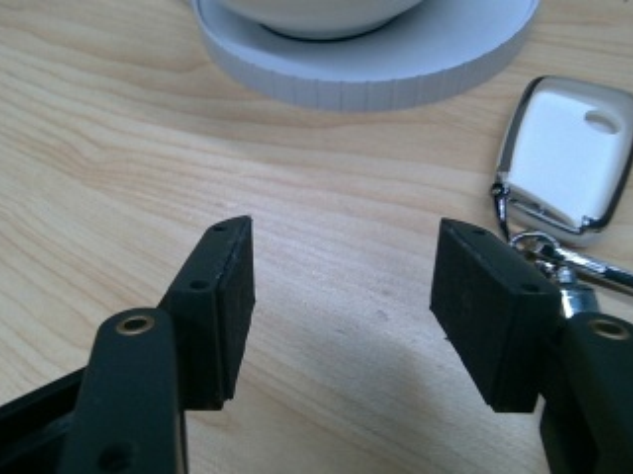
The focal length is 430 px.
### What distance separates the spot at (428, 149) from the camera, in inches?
6.6

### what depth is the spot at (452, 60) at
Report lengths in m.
0.172

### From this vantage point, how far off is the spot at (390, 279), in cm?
13.8

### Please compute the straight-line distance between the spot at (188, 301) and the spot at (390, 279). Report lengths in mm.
82

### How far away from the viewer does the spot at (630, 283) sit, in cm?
12.7

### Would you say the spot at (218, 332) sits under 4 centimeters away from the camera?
no

